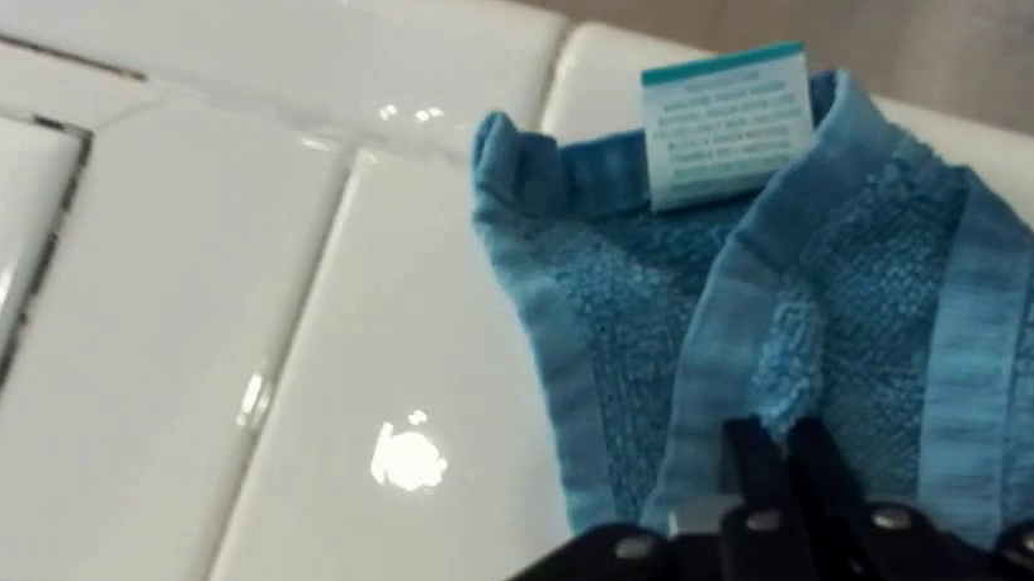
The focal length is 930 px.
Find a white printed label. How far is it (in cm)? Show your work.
Location: (728, 130)
Endpoints: (644, 143), (811, 109)
Size in pixels = √((811 − 644)² + (143 − 109)²) = 170 px
Real size ≈ 3.2 cm
Distance = focal length × real size / size in pixels = 930 × 3.2 / 170 = 17.5 cm
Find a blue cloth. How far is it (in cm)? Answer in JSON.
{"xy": [862, 274], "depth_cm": 17.3}
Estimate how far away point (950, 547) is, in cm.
12.2
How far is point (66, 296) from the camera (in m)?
0.200
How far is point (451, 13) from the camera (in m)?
0.203
